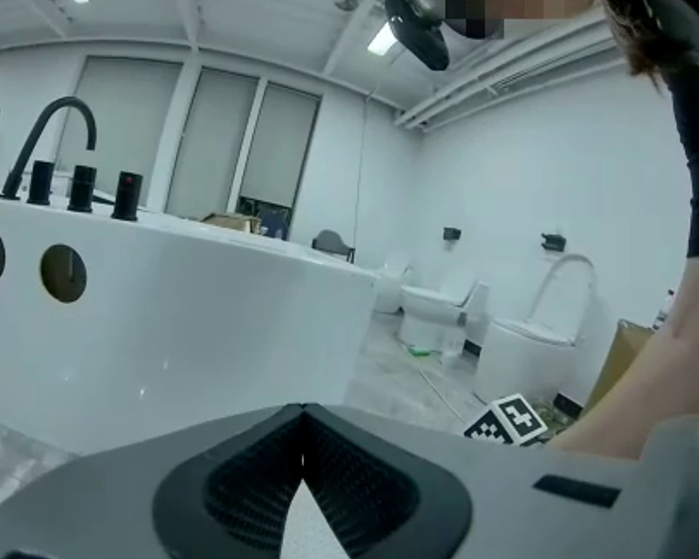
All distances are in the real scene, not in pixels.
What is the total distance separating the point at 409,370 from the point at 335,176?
2710mm

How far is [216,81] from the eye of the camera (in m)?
2.643

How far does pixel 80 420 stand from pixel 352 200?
140.53 inches

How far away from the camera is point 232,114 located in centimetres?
284.0

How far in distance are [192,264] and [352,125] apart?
364.2cm

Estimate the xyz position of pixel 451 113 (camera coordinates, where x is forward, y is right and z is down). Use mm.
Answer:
(3012, 1380, -2113)

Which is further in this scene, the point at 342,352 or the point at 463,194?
the point at 463,194

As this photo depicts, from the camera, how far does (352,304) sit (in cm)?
49.9

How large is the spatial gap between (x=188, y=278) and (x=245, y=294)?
10.1cm

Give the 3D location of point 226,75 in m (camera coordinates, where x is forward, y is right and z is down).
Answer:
(2.669, -1.517, -2.762)

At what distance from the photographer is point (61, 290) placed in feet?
0.956

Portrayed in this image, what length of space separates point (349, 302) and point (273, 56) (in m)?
3.597

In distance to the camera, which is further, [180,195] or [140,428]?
[180,195]

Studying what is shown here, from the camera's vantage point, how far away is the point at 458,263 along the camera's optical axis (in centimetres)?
277.3

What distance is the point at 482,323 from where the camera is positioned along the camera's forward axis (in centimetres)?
236.5

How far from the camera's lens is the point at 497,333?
1.387 m

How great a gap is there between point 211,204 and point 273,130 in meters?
1.309

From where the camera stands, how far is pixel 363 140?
3.423 meters

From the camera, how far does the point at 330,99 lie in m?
3.136

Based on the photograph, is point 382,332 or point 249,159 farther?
point 249,159

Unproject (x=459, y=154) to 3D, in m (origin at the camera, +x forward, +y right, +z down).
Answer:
(2.938, 1.366, -1.481)
